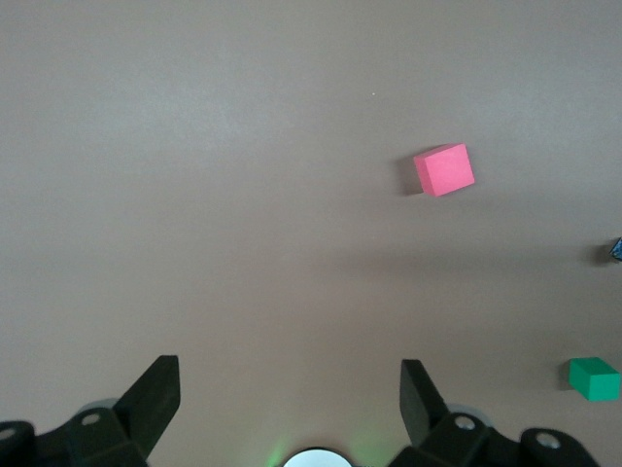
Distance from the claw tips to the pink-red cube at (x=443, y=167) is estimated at 44.5 centimeters.
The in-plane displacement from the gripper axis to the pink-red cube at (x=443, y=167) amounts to 19.3 centimeters to the right and 12.8 centimeters up.
